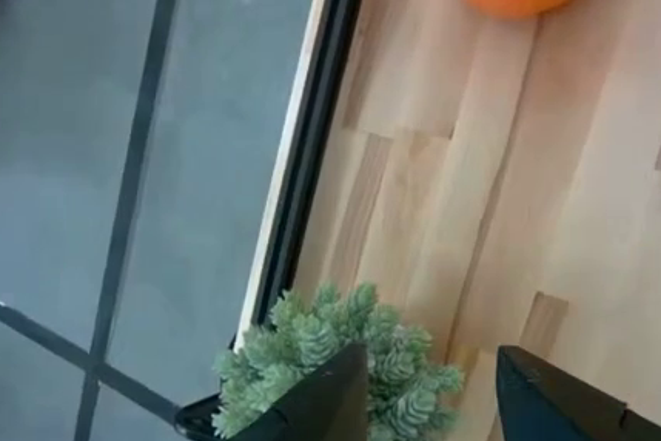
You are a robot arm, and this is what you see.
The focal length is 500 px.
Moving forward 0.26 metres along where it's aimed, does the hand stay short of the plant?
No
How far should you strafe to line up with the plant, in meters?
Left by 0.070 metres
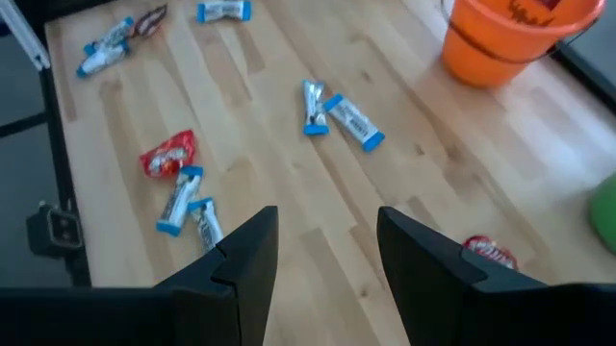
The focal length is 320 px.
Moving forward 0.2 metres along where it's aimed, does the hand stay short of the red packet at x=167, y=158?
Yes
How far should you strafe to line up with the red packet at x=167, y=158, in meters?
Left by 0.195 metres
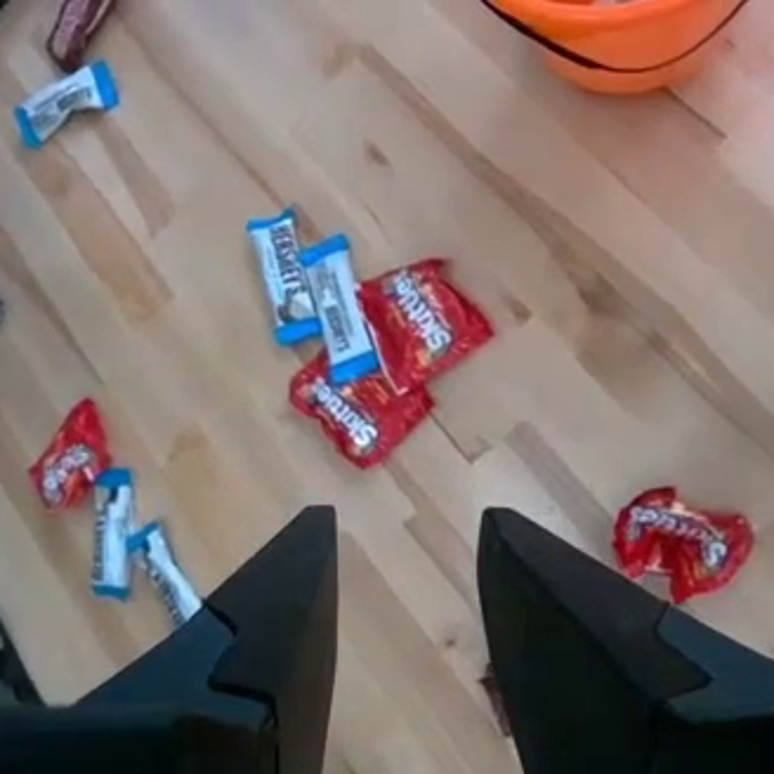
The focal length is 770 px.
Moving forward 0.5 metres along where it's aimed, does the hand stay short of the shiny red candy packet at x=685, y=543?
No
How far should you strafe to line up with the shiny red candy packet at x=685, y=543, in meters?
Right by 0.163 metres
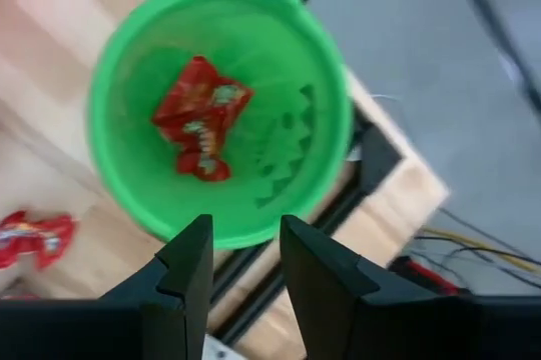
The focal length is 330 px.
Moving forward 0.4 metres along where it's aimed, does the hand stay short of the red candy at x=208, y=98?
No
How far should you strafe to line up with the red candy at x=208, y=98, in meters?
Left by 0.025 metres
